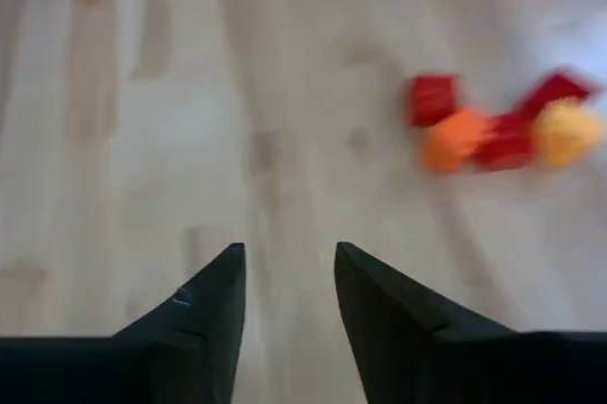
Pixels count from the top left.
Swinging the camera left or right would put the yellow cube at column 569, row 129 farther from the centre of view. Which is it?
left
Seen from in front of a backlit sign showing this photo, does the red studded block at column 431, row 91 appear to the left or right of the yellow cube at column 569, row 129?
left
